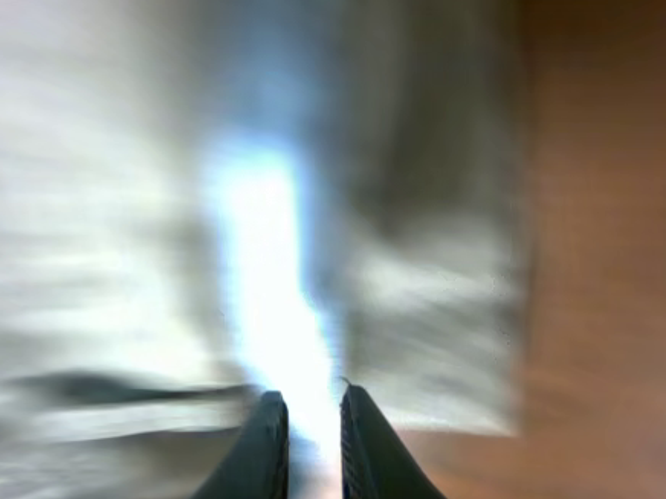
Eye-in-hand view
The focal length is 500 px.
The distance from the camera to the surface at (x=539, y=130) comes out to 122 mm.
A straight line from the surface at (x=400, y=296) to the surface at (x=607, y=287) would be 58 mm long.
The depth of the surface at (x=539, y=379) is 164 mm.
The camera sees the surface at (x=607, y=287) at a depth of 142 mm.
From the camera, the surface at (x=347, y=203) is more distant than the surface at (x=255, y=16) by 23 mm.
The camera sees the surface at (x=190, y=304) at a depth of 165 mm.
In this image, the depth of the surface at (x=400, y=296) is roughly 153 mm.
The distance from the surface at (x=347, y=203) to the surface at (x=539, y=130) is 52 mm.
